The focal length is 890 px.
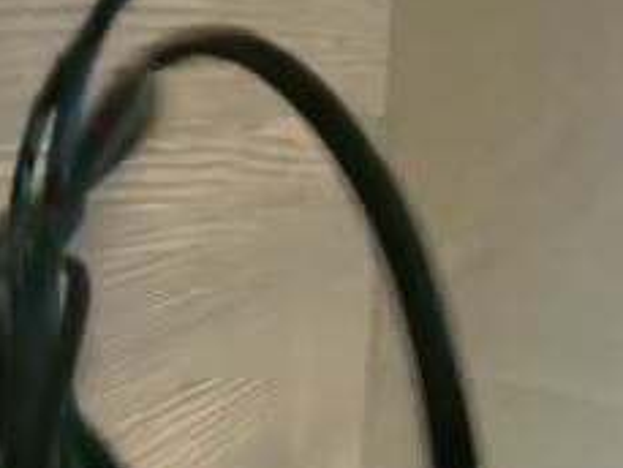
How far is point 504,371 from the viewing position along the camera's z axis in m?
0.835

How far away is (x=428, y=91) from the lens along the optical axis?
823 mm

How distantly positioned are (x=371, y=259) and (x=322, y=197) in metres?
0.135

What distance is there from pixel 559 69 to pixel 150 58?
408mm

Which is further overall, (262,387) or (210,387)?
(262,387)

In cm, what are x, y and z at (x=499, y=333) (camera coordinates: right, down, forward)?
(15.8, 8.8, 83.2)

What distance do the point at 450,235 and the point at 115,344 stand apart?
42.1 cm

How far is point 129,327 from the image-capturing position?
1.630ft

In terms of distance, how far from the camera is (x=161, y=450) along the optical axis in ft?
1.783

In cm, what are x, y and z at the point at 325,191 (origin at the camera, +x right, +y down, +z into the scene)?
(0.8, -3.3, 73.5)

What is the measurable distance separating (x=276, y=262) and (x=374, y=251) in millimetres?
204

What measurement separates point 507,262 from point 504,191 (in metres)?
0.061

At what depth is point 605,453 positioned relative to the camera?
0.812 metres

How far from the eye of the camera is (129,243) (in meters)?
0.488

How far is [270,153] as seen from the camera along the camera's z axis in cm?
63.5

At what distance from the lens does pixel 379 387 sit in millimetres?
881

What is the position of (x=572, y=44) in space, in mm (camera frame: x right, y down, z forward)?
(201, -150, 775)

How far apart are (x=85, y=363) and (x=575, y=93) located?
1.606ft

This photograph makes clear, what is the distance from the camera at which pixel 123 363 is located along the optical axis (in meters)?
0.494
